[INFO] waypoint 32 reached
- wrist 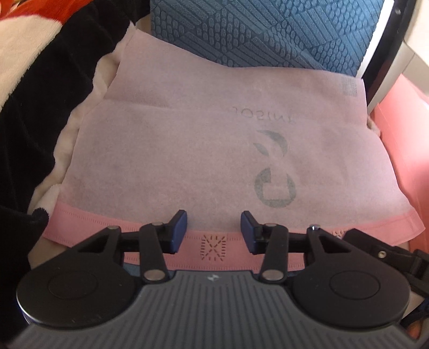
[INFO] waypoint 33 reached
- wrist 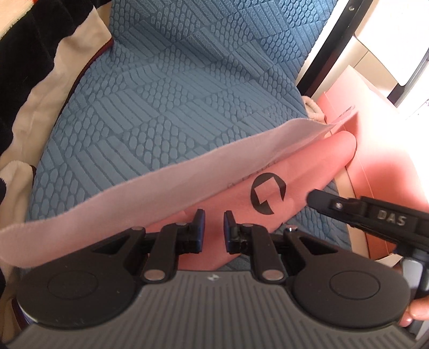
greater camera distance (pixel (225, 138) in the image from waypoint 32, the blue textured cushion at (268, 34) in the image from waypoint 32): the blue textured cushion at (268, 34) in the image from waypoint 32
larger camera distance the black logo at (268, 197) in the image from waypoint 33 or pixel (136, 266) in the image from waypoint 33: the black logo at (268, 197) in the image from waypoint 33
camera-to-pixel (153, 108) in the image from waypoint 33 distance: 21 centimetres
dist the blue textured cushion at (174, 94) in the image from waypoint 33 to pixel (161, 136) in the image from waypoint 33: 7 centimetres
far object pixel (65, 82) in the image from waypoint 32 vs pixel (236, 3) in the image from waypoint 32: pixel (236, 3) in the image from waypoint 32
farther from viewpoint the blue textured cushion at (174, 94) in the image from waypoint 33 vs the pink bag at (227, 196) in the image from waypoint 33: the blue textured cushion
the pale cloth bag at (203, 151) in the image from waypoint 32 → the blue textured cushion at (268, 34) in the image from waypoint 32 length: 19 centimetres
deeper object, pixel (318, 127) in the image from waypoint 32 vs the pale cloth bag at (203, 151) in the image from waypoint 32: pixel (318, 127) in the image from waypoint 32
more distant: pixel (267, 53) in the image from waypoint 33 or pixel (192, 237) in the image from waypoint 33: pixel (267, 53) in the image from waypoint 33
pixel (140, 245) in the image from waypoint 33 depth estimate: 9 centimetres
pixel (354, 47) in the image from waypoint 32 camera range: 21 centimetres
